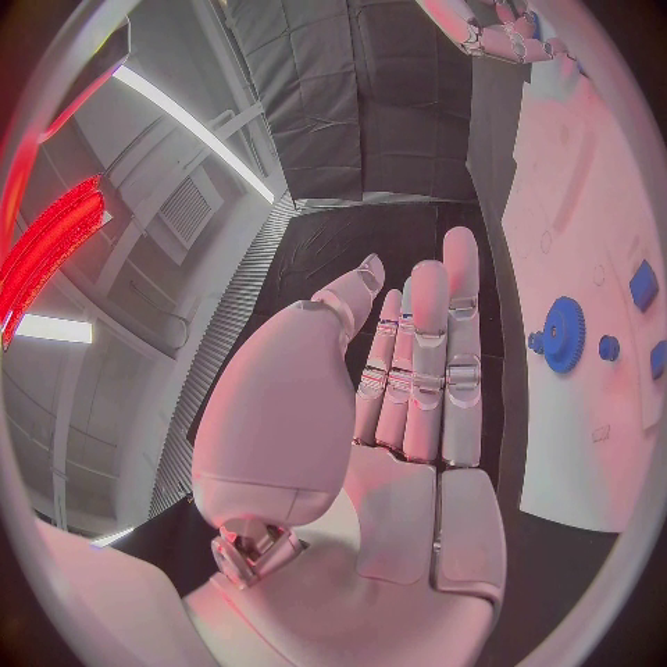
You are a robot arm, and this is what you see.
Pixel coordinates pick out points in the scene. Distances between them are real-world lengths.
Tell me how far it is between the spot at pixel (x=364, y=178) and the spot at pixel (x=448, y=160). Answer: 22.3 inches
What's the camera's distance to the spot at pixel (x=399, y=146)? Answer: 36.0 inches
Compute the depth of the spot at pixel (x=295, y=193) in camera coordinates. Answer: 50.5 inches
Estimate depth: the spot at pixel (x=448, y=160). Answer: 34.4 inches
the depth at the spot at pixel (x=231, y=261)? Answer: 55.0 inches
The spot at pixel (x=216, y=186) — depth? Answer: 56.6 inches
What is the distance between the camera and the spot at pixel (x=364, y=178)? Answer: 44.1 inches
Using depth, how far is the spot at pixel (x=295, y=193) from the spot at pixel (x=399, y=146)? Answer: 31.6 inches
